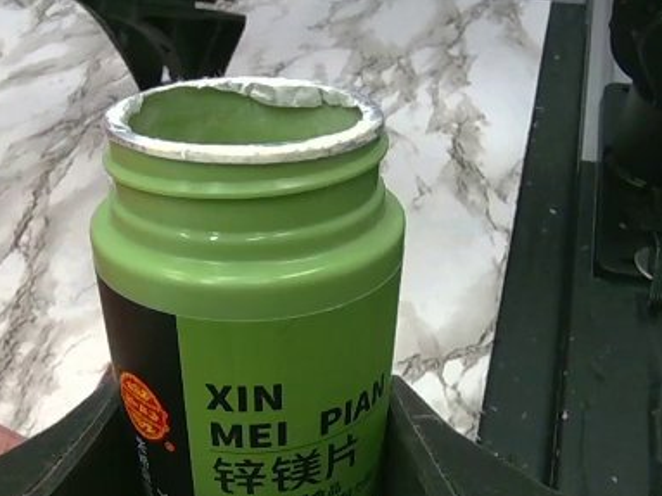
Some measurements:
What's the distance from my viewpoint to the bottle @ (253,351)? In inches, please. 3.6 in.
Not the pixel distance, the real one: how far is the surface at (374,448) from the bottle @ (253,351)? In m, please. 0.035 m.
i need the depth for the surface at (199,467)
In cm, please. 10.1 cm.
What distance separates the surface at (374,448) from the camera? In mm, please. 113 mm.
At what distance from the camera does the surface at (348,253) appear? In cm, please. 9.1 cm.
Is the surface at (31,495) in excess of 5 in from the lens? No.
